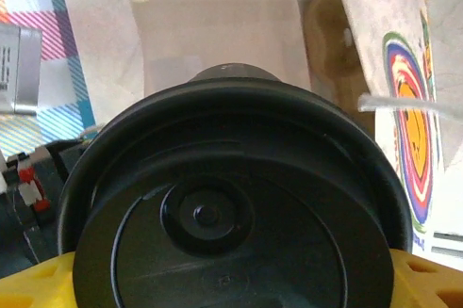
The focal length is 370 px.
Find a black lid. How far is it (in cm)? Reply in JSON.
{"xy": [242, 213], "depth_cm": 7.7}
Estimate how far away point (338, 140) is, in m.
0.083
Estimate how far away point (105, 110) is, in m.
0.673
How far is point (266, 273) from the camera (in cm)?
7.9
